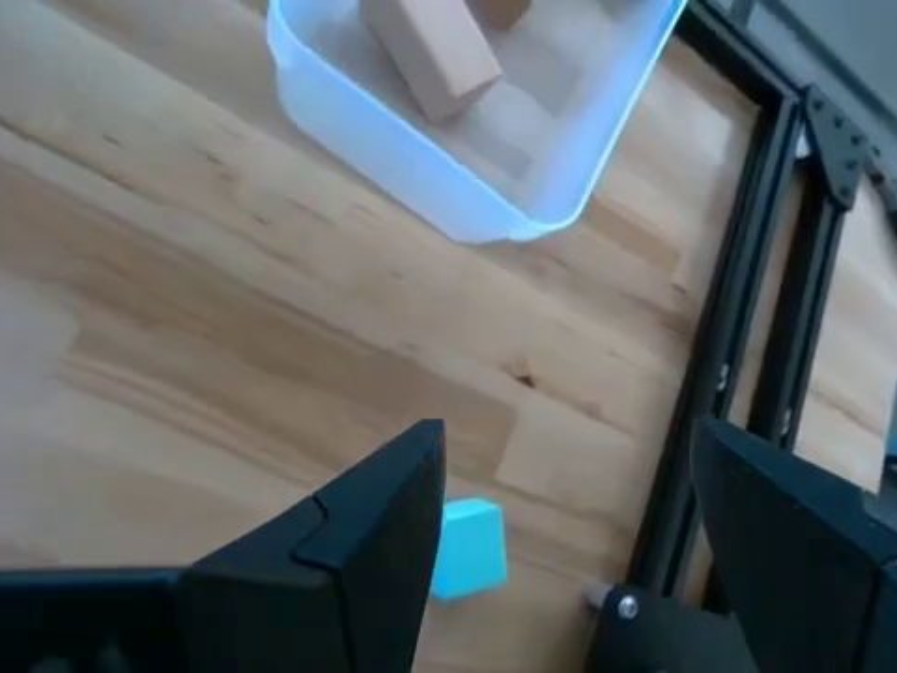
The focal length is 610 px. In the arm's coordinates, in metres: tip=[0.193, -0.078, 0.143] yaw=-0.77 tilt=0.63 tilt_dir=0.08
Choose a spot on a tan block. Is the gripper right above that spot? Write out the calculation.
Tan block: at (425, 28)
Spot straight below the gripper: (374, 415)
Offset right in the picture ~ 0.009 m
Offset up in the picture ~ 0.156 m
Picture right, in the arm's axes = (cos(yaw), sin(yaw)) = (cos(-0.77), sin(-0.77)) = (0.718, -0.696)
Picture up, in the arm's axes = (-sin(yaw), cos(yaw)) = (0.696, 0.718)
Move = offset right * picture right + offset up * picture up = 0.009 * (0.718, -0.696) + 0.156 * (0.696, 0.718) = (0.115, 0.106) m
Target = tip + move = (0.193, -0.078) + (0.115, 0.106) = (0.308, 0.028) m
Length of the move = sqrt(0.115**2 + 0.106**2) = 0.156 m
Lined up (within 0.02 m)? 0.156 >= 0.02, so no
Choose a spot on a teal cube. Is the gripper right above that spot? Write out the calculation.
Teal cube: at (471, 558)
Spot straight below the gripper: (374, 415)
Offset right in the picture ~ 0.032 m
Offset up in the picture ~ -0.054 m
Picture right, in the arm's axes = (cos(yaw), sin(yaw)) = (cos(-0.77), sin(-0.77)) = (0.718, -0.696)
Picture up, in the arm's axes = (-sin(yaw), cos(yaw)) = (0.696, 0.718)
Move = offset right * picture right + offset up * picture up = 0.032 * (0.718, -0.696) + (-0.054) * (0.696, 0.718) = (-0.015, -0.061) m
Target = tip + move = (0.193, -0.078) + (-0.015, -0.061) = (0.178, -0.139) m
Length of the move = sqrt((-0.015)**2 + (-0.061)**2) = 0.063 m
Lined up (within 0.02 m)? 0.063 >= 0.02, so no
